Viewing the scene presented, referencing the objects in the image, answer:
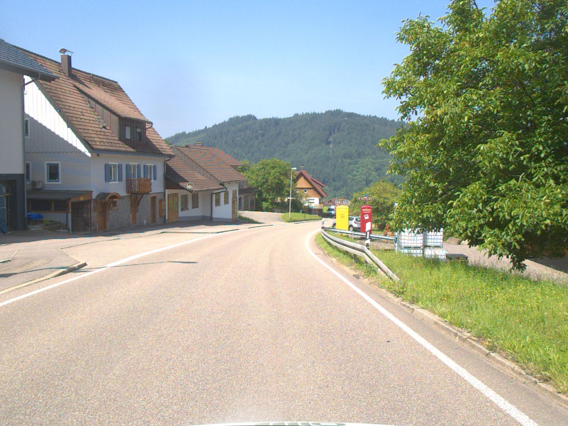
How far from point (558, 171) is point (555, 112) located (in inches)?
103

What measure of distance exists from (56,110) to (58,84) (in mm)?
2416

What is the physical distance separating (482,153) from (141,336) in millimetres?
8327

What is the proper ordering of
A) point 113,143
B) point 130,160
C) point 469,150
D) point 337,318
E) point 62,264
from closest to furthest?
point 337,318 < point 469,150 < point 62,264 < point 113,143 < point 130,160

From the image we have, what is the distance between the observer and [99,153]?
39568 millimetres

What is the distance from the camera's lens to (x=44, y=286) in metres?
10.9

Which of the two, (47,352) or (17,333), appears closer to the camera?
(47,352)

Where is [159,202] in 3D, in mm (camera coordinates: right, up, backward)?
(-11168, 900, -51210)

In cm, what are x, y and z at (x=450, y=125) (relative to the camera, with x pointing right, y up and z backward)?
(347, 175, -1204)

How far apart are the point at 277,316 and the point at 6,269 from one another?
27.0 feet

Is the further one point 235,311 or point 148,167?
point 148,167

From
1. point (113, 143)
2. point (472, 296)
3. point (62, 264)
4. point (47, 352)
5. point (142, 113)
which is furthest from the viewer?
point (142, 113)

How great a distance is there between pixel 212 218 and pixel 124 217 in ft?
68.3

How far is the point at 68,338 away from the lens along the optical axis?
6.72 metres

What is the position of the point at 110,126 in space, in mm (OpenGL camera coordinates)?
(-13066, 6213, -42715)

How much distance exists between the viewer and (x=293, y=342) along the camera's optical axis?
681 centimetres

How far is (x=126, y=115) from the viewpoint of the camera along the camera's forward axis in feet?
143

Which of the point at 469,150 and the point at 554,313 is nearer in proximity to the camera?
the point at 554,313

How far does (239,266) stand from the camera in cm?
1632

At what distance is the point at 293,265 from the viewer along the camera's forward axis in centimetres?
1708

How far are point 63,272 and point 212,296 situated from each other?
4923 millimetres

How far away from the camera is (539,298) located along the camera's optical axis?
778 centimetres

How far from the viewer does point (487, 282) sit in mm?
10362
